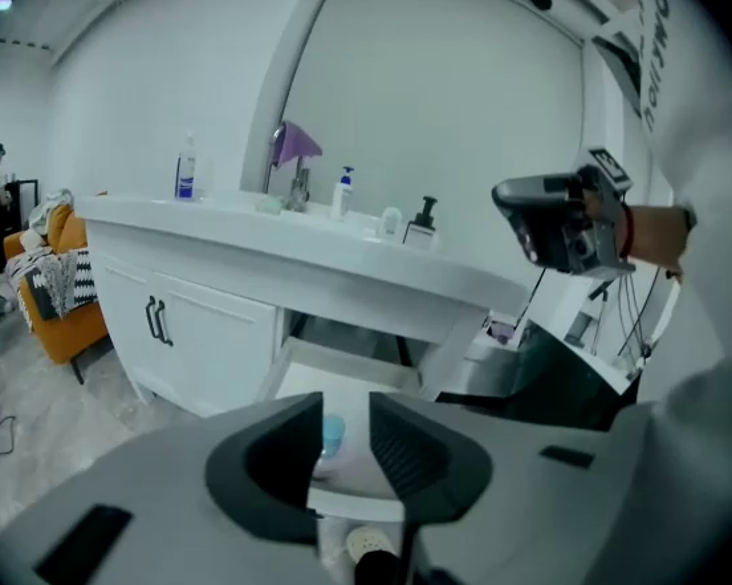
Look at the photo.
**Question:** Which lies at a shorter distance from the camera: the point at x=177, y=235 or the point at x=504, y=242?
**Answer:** the point at x=177, y=235

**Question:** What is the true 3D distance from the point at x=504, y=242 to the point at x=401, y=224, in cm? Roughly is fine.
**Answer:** 62 cm

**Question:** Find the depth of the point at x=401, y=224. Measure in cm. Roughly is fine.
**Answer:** 63 cm

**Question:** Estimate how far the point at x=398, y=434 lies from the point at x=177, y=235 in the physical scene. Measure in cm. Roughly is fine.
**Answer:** 39 cm

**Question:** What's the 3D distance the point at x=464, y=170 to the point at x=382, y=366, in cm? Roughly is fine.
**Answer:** 88 cm

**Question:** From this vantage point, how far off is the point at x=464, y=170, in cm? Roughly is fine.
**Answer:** 76 cm

